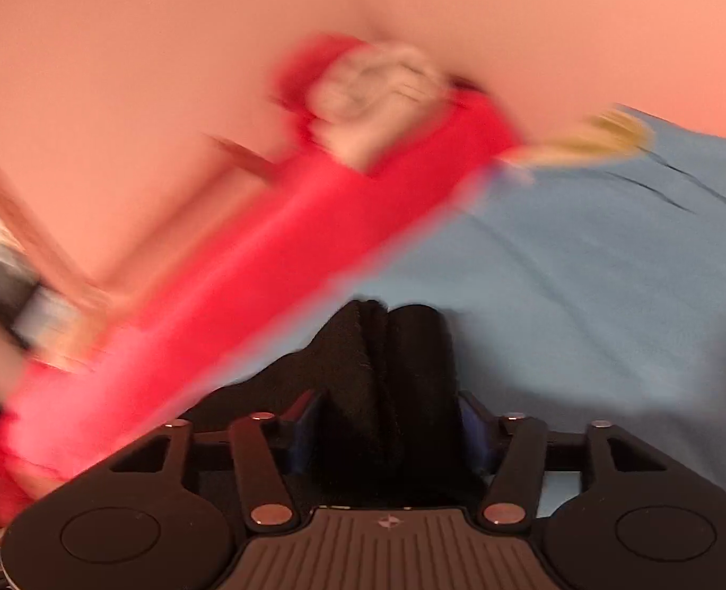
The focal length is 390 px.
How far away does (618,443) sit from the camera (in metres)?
0.072

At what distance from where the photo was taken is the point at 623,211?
18.3 cm

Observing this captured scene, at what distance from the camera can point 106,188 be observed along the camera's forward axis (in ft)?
3.914

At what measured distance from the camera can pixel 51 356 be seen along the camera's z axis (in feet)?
3.388

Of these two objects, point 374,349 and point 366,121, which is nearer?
point 374,349

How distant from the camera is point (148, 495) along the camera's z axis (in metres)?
0.056

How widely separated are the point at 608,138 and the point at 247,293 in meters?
0.663

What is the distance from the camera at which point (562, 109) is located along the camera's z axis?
490 millimetres

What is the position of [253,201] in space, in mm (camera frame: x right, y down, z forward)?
(-241, -205, 832)

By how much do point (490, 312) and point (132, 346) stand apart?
892mm

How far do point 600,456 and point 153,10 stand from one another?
151.4 cm

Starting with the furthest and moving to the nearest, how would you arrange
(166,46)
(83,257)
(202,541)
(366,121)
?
(83,257)
(166,46)
(366,121)
(202,541)

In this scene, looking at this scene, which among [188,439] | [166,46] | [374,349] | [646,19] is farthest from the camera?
[166,46]

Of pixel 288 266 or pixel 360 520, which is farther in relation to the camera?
pixel 288 266

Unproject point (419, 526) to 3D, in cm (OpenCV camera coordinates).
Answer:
(0.8, 3.6, 5.3)

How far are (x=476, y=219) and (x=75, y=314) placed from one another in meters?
1.737

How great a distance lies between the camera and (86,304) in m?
1.374

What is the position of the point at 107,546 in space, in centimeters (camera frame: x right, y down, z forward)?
(-3.9, 3.7, 4.1)

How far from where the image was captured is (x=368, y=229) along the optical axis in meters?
0.709

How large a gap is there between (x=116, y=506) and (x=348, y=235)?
67.8cm

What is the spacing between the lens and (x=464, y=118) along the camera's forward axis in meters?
0.652

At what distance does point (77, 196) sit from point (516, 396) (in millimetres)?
1583

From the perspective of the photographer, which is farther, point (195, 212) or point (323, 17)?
point (323, 17)
